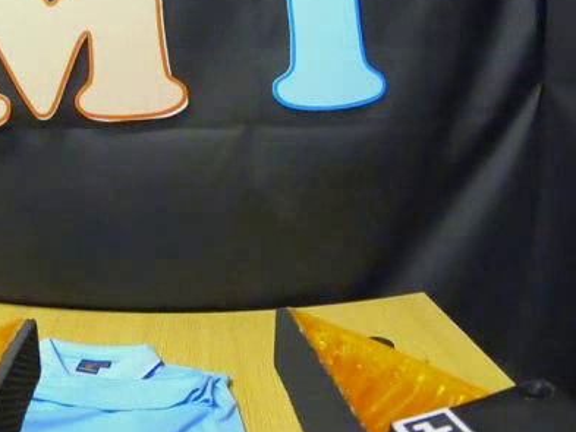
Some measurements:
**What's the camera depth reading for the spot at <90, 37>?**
approx. 52.2cm

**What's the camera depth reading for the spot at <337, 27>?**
approx. 61.7cm

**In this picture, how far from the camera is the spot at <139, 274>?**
approx. 67.5cm

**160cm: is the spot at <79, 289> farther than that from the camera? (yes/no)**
no

